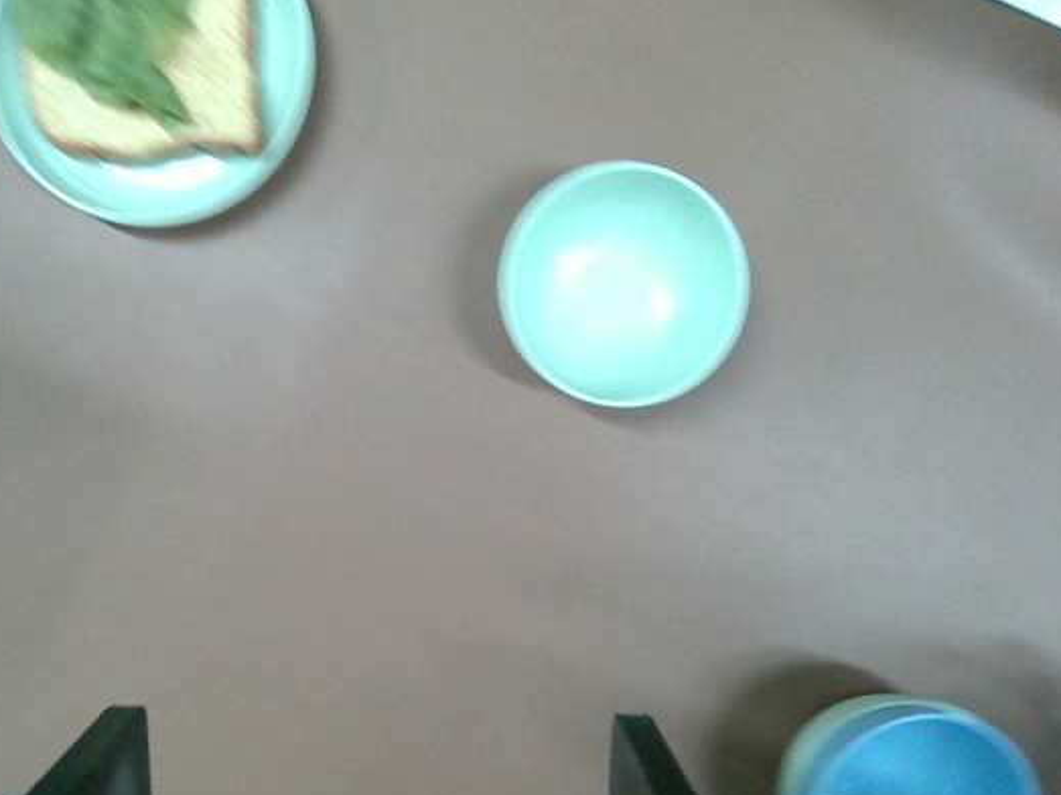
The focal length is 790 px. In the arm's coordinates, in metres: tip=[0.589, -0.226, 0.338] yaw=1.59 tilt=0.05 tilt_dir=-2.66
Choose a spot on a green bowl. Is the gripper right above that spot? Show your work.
Green bowl: at (814, 743)
Where the gripper would land: (427, 531)
Gap right in the picture ≈ 0.225 m
Gap up in the picture ≈ -0.120 m
Picture right, in the arm's axes = (cos(yaw), sin(yaw)) = (cos(1.59), sin(1.59)) = (-0.019, 1.000)
Picture up, in the arm's axes = (-sin(yaw), cos(yaw)) = (-1.000, -0.019)
Move = gap right × picture right + gap up × picture up = 0.225 × (-0.019, 1.000) + (-0.120) × (-1.000, -0.019) = (0.116, 0.227) m
New position = tip + move = (0.589, -0.226) + (0.116, 0.227) = (0.705, 0.001) m
Length of the move = √(0.116² + 0.227²) = 0.255 m
Lined up (within 0.02 m)? 0.255 ≥ 0.02, so no
